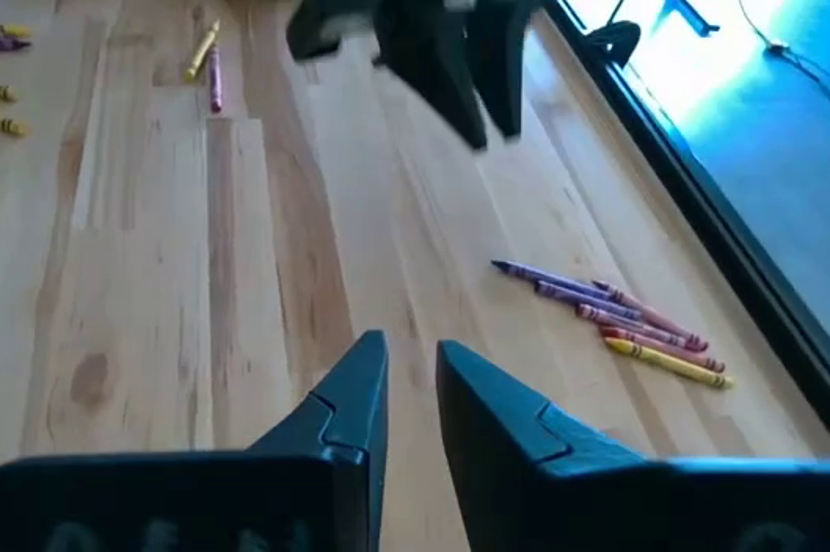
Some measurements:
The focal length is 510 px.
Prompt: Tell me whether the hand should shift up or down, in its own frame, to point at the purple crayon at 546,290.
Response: Down.

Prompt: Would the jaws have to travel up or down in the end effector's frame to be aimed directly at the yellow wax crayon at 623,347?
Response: Down.

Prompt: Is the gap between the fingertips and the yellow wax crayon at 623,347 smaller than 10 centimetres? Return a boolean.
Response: False

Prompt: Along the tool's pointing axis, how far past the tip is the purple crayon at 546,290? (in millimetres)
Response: About 249 millimetres.

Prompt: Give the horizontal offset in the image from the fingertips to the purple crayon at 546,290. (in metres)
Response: 0.114 metres right.

